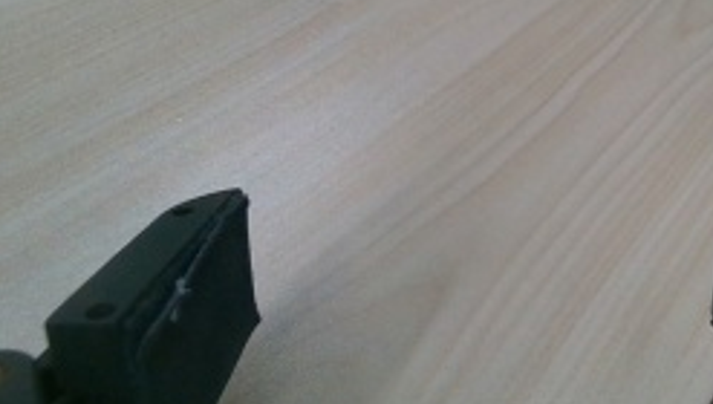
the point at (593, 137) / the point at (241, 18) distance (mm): 107
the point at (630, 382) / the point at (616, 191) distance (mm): 55
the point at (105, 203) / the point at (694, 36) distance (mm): 203
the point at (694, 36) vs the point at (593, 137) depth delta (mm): 34
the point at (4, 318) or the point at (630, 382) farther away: point at (630, 382)
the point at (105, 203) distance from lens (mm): 140
